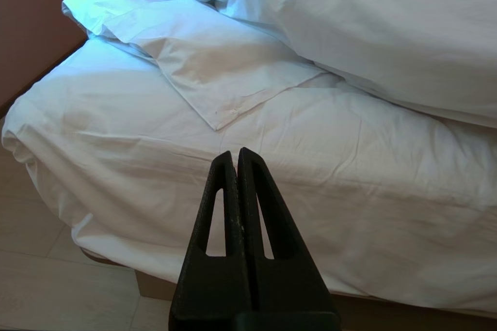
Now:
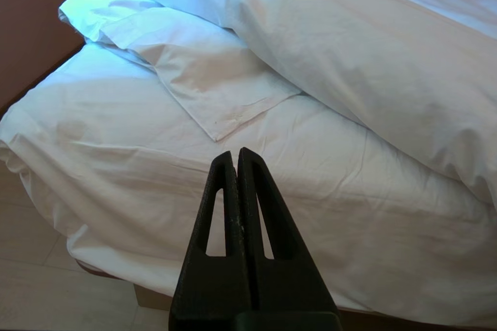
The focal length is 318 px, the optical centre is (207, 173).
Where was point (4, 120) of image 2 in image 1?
[11, 112]
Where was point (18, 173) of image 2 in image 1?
[24, 164]
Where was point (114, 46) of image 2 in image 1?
[117, 40]
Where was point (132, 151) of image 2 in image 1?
[135, 141]
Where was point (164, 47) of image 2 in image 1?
[165, 41]
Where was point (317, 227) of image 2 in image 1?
[314, 213]
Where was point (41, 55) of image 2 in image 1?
[43, 52]
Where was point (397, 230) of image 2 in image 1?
[390, 215]
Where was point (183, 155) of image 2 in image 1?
[185, 144]
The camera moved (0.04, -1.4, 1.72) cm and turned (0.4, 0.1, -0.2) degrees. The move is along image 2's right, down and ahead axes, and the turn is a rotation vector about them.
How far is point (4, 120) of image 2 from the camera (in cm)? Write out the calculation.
In image 1: (11, 112)
Lens distortion: small
Without the rotation = (11, 112) rotated by (-0.4, -0.1, 0.2) degrees = (11, 114)
Disparity in x = 11 − 4 = 7 px, too small to triangulate
Depth by eye ≈ 48.8 cm
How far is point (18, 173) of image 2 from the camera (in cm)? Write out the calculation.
In image 1: (24, 164)
Lens distortion: small
Without the rotation = (24, 164) rotated by (-0.4, -0.1, 0.2) degrees = (23, 166)
Disparity in y = 166 − 173 = -7 px, too small to triangulate
Depth by eye ≈ 51.7 cm
